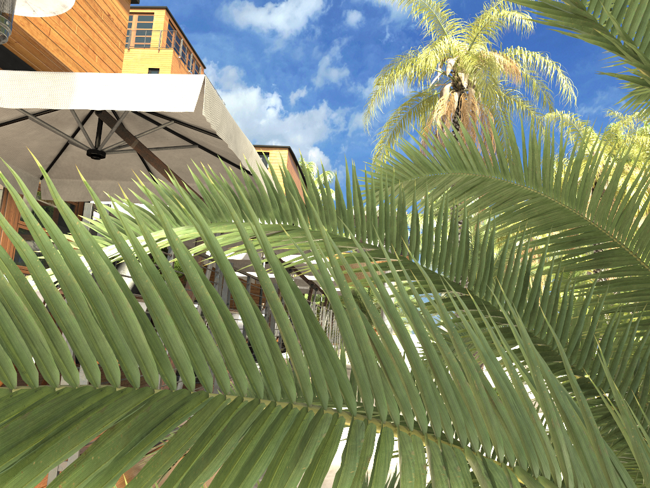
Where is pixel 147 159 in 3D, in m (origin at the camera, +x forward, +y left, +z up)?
(4.16, 1.31, 0.55)

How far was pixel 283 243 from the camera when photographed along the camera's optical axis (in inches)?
58.6

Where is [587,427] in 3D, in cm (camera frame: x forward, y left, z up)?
(78, -36, -27)

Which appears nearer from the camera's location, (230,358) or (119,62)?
(230,358)

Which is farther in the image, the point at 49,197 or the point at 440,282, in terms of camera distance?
the point at 49,197

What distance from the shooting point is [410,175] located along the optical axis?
2.84 m

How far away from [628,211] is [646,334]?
22.8 inches

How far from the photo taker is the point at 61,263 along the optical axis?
1.95ft

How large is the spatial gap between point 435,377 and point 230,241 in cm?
97

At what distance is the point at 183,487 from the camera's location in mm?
410

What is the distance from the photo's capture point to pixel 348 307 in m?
0.68

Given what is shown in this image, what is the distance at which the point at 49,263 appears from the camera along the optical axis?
1.94 ft

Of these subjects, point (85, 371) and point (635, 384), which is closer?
point (85, 371)

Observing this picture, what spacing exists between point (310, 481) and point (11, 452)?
24 cm

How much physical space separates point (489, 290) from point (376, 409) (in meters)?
0.62

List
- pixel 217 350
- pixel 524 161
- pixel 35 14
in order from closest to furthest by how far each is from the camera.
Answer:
pixel 217 350 < pixel 524 161 < pixel 35 14

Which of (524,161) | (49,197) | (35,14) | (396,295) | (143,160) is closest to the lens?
(396,295)

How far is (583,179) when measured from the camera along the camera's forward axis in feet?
6.70

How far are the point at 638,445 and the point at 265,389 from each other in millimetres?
1689

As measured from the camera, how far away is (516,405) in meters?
0.74

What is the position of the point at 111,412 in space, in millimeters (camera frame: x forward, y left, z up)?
(473, 180, -150)

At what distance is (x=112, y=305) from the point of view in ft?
1.90

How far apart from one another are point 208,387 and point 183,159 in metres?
4.65
